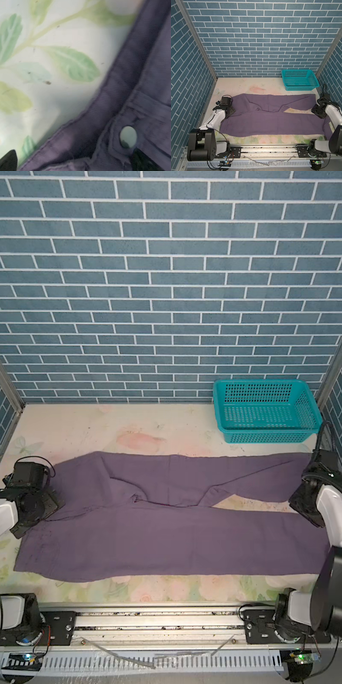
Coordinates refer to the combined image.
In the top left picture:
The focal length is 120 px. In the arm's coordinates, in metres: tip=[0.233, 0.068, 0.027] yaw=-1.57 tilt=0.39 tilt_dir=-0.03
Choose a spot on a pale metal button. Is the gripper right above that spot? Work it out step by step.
Pale metal button: pixel (128, 136)
Where the gripper would land: (72, 141)
Gap right in the image ≈ 0.050 m
Gap up in the image ≈ 0.009 m
Image right, in the arm's axes = (cos(yaw), sin(yaw)) = (cos(-1.57), sin(-1.57)) = (0.001, -1.000)
Image up, in the arm's axes = (-sin(yaw), cos(yaw)) = (1.000, 0.001)
Move = gap right × image right + gap up × image up = 0.050 × (0.001, -1.000) + 0.009 × (1.000, 0.001) = (0.009, -0.050) m
Goal = tip + move = (0.233, 0.068) + (0.009, -0.050) = (0.242, 0.018) m
Distance to move = √(0.009² + (-0.050)²) = 0.051 m
Lined up (within 0.02 m)? 0.051 ≥ 0.02, so no
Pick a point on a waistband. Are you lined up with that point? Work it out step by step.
Waistband: pixel (118, 74)
Where the gripper would land: (72, 141)
Gap right in the image ≈ 0.044 m
Gap up in the image ≈ 0.060 m
Image right, in the arm's axes = (cos(yaw), sin(yaw)) = (cos(-1.57), sin(-1.57)) = (0.001, -1.000)
Image up, in the arm's axes = (-sin(yaw), cos(yaw)) = (1.000, 0.001)
Move = gap right × image right + gap up × image up = 0.044 × (0.001, -1.000) + 0.060 × (1.000, 0.001) = (0.060, -0.044) m
Goal = tip + move = (0.233, 0.068) + (0.060, -0.044) = (0.293, 0.024) m
Distance to move = √(0.060² + (-0.044)²) = 0.074 m
Lined up (within 0.02 m)? 0.074 ≥ 0.02, so no
